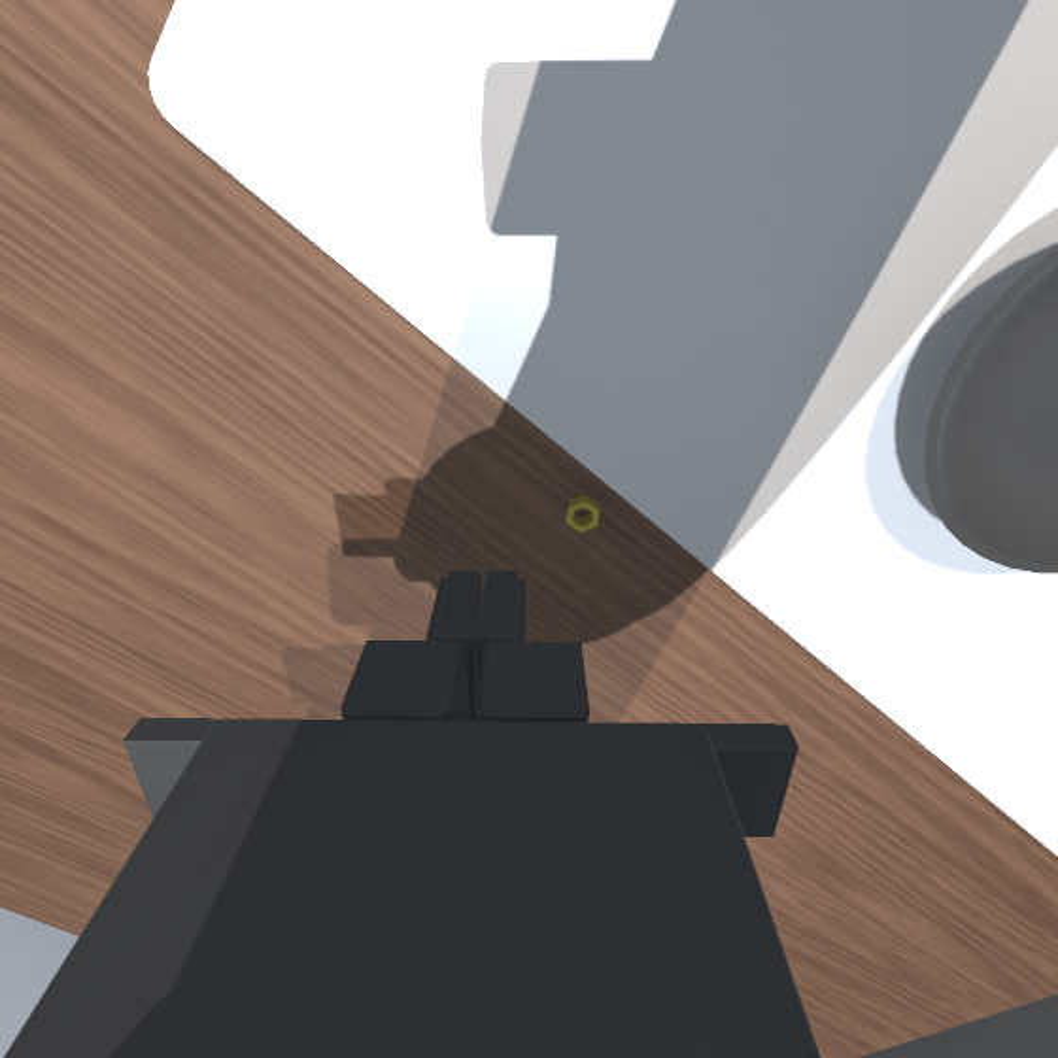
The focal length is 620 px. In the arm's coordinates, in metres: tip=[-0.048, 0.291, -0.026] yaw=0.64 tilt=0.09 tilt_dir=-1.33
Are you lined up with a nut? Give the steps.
Nut: at (586, 520)
Spot straight below the gripper: (501, 506)
Gap right in the image ≈ 0.028 m
Gap up in the image ≈ -0.003 m
Image right, in the arm's axes = (cos(yaw), sin(yaw)) = (cos(0.64), sin(0.64)) = (0.802, 0.597)
Image up, in the arm's axes = (-sin(yaw), cos(yaw)) = (-0.597, 0.802)
Move = gap right · image right + gap up · image up = 0.028 · (0.802, 0.597) + (-0.003) · (-0.597, 0.802) = (0.024, 0.014) m
Goal = tip + move = (-0.048, 0.291) + (0.024, 0.014) = (-0.024, 0.305) m
Length of the move = √(0.024² + 0.014²) = 0.028 m
Lined up (within 0.02 m)? 0.028 ≥ 0.02, so no
